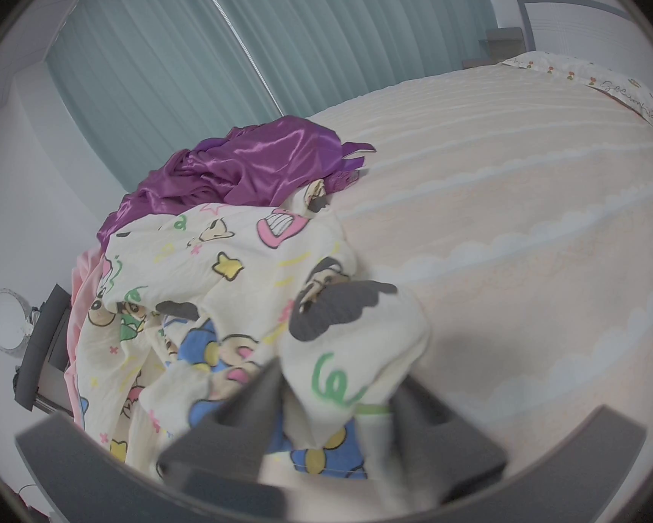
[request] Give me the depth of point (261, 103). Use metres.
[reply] 0.999m from the camera.
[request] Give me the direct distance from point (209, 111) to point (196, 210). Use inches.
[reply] Roughly 56.9in.
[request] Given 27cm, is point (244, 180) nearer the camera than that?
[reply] yes
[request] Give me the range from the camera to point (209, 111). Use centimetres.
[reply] The depth is 99.2cm.
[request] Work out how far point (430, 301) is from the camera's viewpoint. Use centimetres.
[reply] Point (430, 301) sits about 9.1cm away.
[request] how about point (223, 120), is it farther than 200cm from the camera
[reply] no
